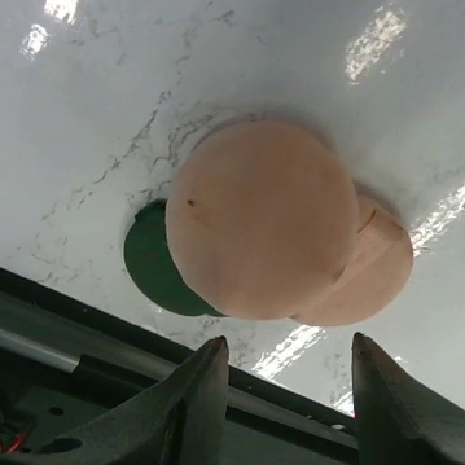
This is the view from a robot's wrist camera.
(1) Is the dark green compact's center x pixel coordinate less than the peach disc's?
Solution: Yes
(2) Copying the photo's arrangement of the peach disc and the dark green compact onto a shelf, which side would the dark green compact occupy, right or left?
Solution: Left
